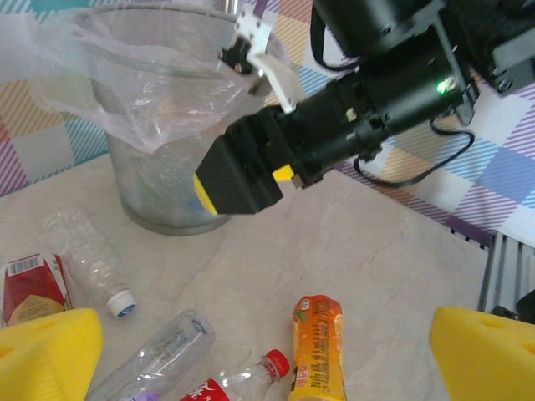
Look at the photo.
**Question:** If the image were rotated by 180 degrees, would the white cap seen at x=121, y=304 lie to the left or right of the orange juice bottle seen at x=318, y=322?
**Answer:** Right.

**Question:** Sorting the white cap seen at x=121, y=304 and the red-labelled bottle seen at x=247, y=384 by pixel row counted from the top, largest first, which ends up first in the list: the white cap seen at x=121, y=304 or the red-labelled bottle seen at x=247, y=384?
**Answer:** The red-labelled bottle.

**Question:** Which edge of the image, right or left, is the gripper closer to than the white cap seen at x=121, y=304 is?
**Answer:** Right.

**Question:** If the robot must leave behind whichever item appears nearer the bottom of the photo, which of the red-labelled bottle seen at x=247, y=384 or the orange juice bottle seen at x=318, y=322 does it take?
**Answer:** The orange juice bottle.

